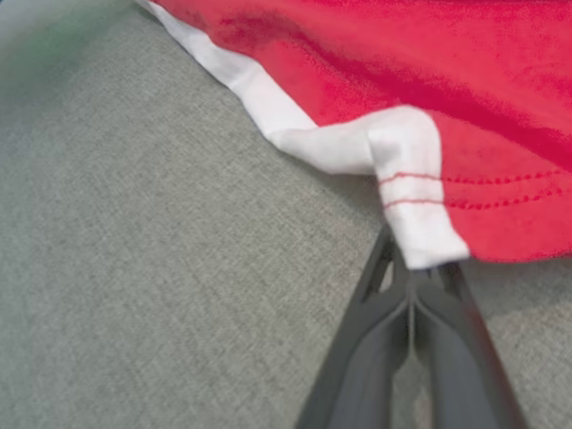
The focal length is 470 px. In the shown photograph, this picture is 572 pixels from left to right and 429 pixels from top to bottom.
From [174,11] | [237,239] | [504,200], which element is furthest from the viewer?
[174,11]

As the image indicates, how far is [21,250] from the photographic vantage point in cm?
19.0

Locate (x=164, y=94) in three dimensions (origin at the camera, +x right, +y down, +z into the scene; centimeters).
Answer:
(-5.0, -5.1, 20.7)

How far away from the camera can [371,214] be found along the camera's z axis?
126 millimetres

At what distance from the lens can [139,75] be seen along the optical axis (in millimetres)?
223

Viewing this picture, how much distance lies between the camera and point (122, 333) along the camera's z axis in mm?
145

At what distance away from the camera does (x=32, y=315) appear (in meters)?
0.169

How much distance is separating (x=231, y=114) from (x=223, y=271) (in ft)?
0.219

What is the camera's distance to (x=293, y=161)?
5.96 inches

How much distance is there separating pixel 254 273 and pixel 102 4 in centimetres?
22.8

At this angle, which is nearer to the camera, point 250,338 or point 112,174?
point 250,338

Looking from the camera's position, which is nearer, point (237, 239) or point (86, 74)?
point (237, 239)

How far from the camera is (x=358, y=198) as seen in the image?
0.431 feet

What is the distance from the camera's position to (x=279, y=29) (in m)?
0.166

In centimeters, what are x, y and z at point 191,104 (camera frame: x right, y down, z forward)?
(-3.6, -4.4, 19.4)

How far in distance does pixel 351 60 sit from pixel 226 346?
9.0 centimetres

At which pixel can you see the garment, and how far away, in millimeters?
(546, 25), 127 millimeters

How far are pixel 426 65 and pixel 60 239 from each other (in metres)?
0.139
